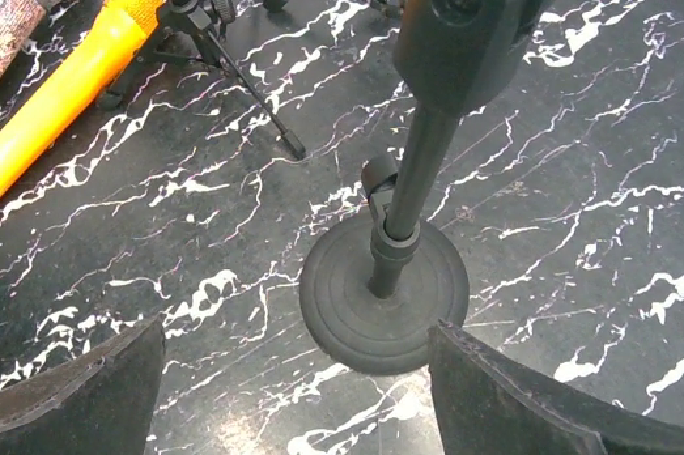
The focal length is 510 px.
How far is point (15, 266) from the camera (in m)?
0.410
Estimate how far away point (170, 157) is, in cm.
41.2
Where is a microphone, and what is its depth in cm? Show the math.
Position in the image: (128, 17)
Endpoints: (39, 89), (74, 118)
Apparent size = sqrt((74 - 39)^2 + (118 - 89)^2) = 45 px
Actual size ≈ 3.4 cm
Distance = focal length * actual size / apparent size = 510 * 3.4 / 45 = 38.5 cm
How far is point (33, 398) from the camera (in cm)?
8.7
